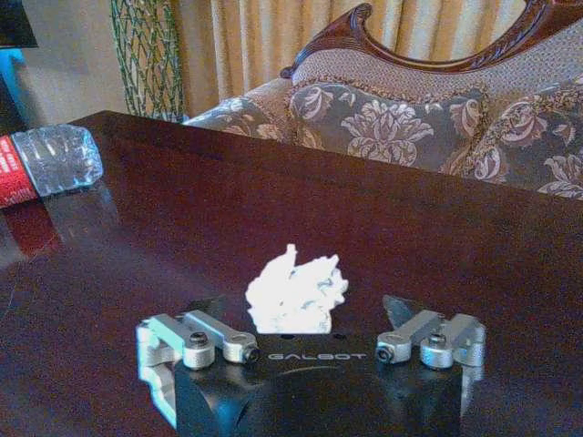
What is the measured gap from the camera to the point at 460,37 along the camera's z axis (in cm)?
173.5

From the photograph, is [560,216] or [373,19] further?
[373,19]

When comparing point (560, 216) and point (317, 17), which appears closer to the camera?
point (560, 216)

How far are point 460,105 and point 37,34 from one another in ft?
7.408

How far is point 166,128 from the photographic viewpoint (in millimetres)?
517

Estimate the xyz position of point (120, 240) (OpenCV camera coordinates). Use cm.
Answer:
(-14.4, 1.7, 30.6)

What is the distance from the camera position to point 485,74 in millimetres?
1283

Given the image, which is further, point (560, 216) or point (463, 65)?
point (463, 65)

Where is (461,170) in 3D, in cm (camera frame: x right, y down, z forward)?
(60.2, -17.5, 122.9)

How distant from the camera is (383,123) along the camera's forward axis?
1.274 meters

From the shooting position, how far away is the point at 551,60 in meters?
1.174

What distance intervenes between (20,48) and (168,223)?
2.328 m

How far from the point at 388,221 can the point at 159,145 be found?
31.4 centimetres

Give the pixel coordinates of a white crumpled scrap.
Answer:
(296, 295)

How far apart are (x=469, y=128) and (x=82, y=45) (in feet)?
7.656

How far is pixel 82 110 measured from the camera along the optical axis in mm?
2352

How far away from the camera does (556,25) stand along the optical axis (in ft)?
3.840

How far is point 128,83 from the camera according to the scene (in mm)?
1813
